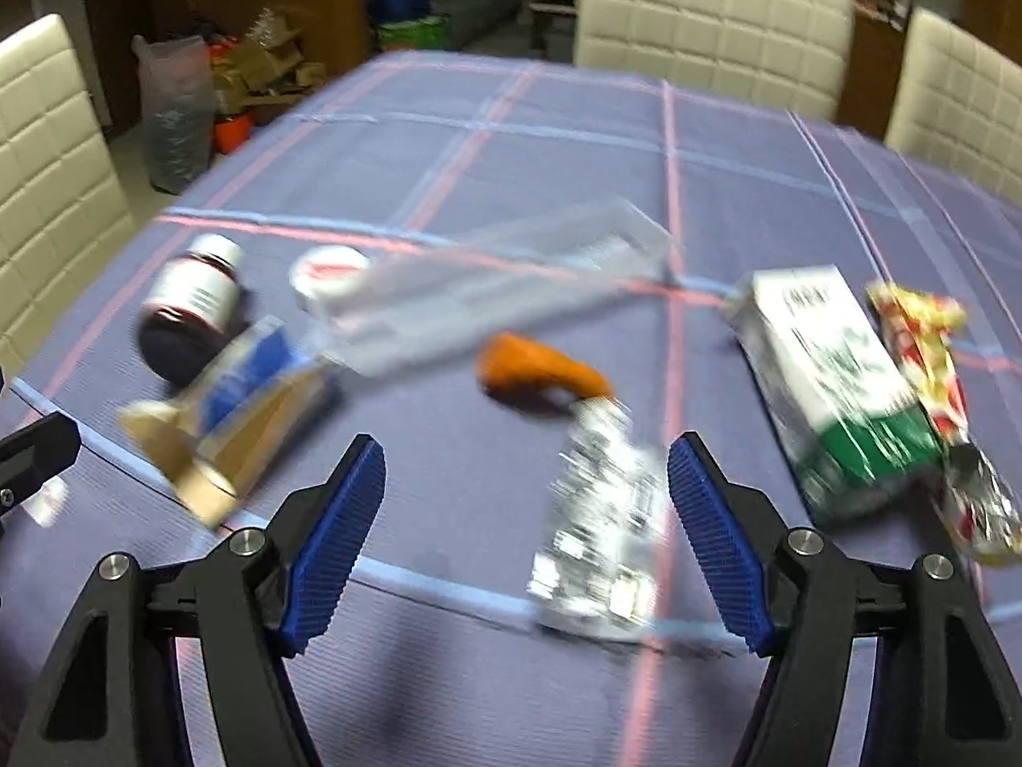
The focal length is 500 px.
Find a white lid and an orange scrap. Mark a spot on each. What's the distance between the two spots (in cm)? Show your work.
White lid: at (328, 275), depth ≈ 22.4 cm
Orange scrap: at (535, 370), depth ≈ 17.6 cm
Difference in the image plane ≈ 10.6 cm
Depth difference = 22.4 − 17.6 = 4.8 cm
Straight-line distance = √(difference in the image plane² + depth difference²) = √(10.6² + 4.8²) = 11.6 cm
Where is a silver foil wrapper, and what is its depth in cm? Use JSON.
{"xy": [600, 531], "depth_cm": 13.0}
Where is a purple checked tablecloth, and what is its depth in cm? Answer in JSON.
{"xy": [688, 732], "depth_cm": 10.5}
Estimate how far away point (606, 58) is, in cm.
60.9
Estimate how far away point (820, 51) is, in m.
0.526
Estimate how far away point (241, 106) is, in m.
1.876
